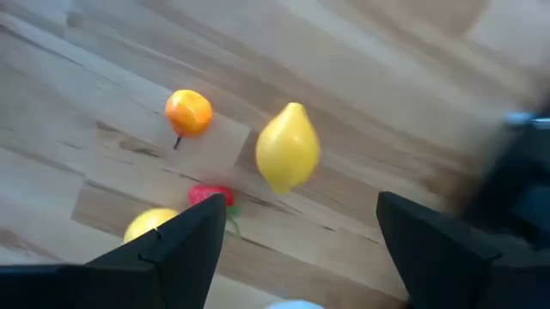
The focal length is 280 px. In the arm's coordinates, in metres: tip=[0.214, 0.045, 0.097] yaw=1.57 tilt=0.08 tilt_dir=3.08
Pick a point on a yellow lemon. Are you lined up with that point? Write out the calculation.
Yellow lemon: at (287, 145)
Going straight down, the gripper lands at: (297, 152)
Gap right in the image ≈ -0.006 m
Gap up in the image ≈ 0.005 m
Image right, in the arm's axes = (cos(yaw), sin(yaw)) = (cos(1.57), sin(1.57)) = (0.001, 1.000)
Image up, in the arm's axes = (-sin(yaw), cos(yaw)) = (-1.000, 0.001)
Move = gap right × image right + gap up × image up = -0.006 × (0.001, 1.000) + 0.005 × (-1.000, 0.001) = (-0.005, -0.006) m
New position = tip + move = (0.214, 0.045) + (-0.005, -0.006) = (0.209, 0.039) m
Length of the move = √((-0.005)² + (-0.006)²) = 0.008 m
Lined up (within 0.02 m)? 0.008 < 0.02, so yes
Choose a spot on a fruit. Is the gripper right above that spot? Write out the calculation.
Fruit: at (190, 114)
Going straight down, the gripper lands at: (297, 152)
Gap right in the image ≈ -0.071 m
Gap up in the image ≈ 0.024 m
Image right, in the arm's axes = (cos(yaw), sin(yaw)) = (cos(1.57), sin(1.57)) = (0.001, 1.000)
Image up, in the arm's axes = (-sin(yaw), cos(yaw)) = (-1.000, 0.001)
Move = gap right × image right + gap up × image up = -0.071 × (0.001, 1.000) + 0.024 × (-1.000, 0.001) = (-0.024, -0.071) m
New position = tip + move = (0.214, 0.045) + (-0.024, -0.071) = (0.190, -0.026) m
Length of the move = √((-0.024)² + (-0.071)²) = 0.075 m
Lined up (within 0.02 m)? 0.075 ≥ 0.02, so no
